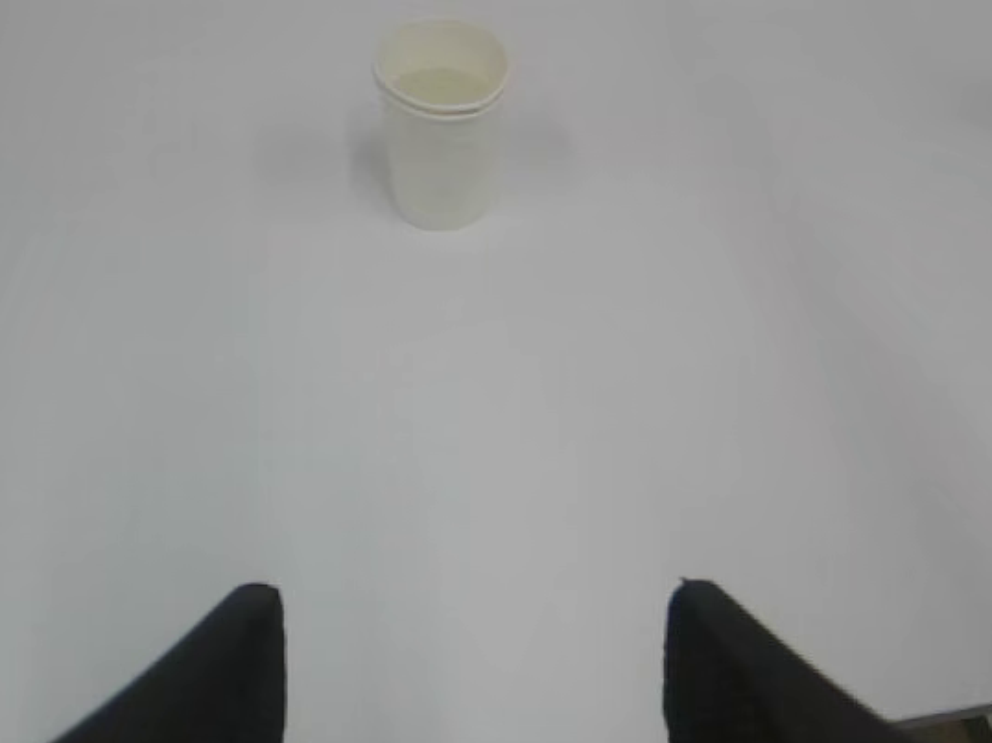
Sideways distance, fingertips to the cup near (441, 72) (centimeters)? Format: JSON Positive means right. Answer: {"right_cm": -1.5}
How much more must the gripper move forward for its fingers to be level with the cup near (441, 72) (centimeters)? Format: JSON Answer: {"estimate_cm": 41.8}
